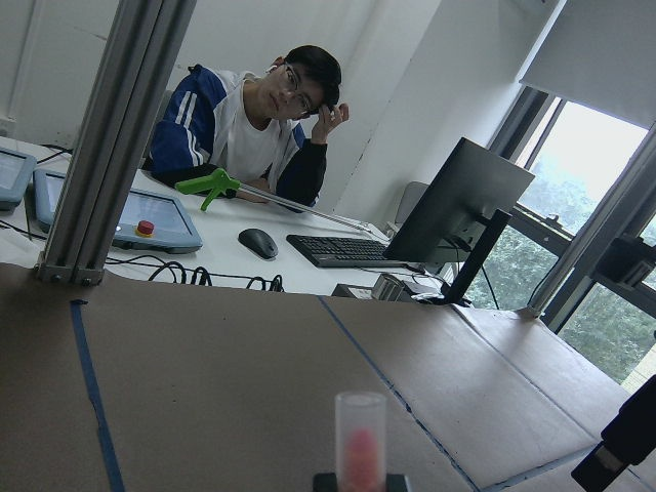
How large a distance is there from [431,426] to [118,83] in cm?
56.7

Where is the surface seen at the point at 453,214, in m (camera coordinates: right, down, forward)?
(0.307, -0.084, 1.173)

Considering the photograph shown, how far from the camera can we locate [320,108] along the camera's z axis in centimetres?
134.1

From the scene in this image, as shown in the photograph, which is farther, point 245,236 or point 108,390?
point 245,236

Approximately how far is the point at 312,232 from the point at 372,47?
1353 millimetres

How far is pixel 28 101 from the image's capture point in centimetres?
207.1

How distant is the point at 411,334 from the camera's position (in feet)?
2.913

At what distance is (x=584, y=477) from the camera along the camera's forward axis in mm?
335

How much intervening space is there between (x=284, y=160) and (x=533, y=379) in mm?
966

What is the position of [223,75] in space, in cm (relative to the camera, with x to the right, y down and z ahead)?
(-30.0, -49.8, 136.8)

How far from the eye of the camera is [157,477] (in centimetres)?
40.3

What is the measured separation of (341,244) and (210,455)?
3.294ft

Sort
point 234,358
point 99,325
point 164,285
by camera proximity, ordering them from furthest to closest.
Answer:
1. point 164,285
2. point 234,358
3. point 99,325

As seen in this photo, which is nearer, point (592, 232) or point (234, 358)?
point (234, 358)

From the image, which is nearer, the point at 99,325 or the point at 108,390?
the point at 108,390

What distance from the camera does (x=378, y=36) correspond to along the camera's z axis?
7.729 feet

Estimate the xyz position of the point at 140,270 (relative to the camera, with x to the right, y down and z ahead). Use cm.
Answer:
(-33.4, 3.8, 84.8)

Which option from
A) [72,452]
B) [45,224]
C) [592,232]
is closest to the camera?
[72,452]

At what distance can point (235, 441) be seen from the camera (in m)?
0.476

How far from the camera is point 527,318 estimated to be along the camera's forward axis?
4.321ft

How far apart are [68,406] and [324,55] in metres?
1.094

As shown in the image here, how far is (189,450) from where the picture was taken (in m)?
0.442

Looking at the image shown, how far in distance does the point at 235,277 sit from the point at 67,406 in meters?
0.571
